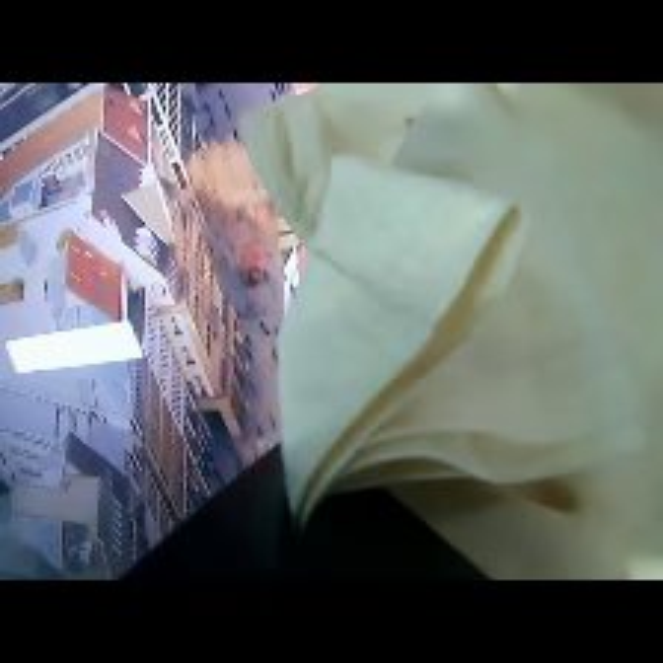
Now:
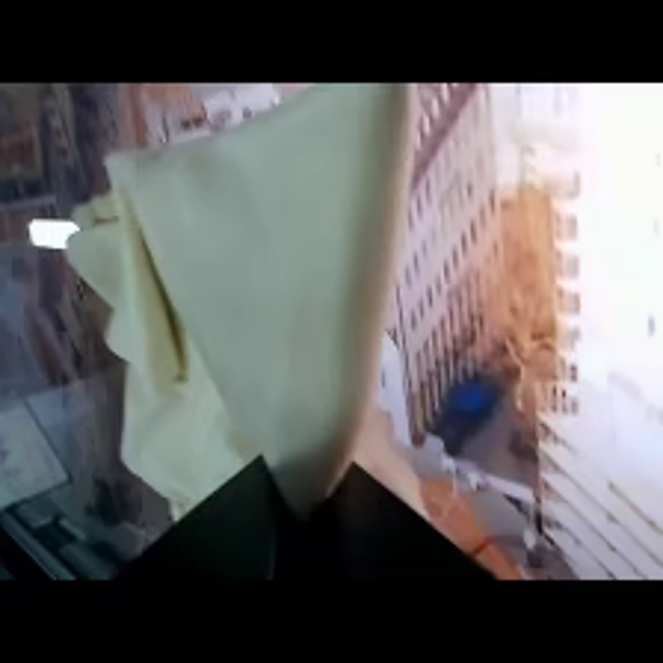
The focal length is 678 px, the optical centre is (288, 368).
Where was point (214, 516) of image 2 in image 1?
on the gripper
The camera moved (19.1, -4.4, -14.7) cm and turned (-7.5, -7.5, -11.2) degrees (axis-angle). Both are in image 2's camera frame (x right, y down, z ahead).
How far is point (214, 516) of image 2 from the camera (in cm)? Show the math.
Same point in image 1: it moves with the camera, so can't triangulate
Depth ≈ 14.0 cm
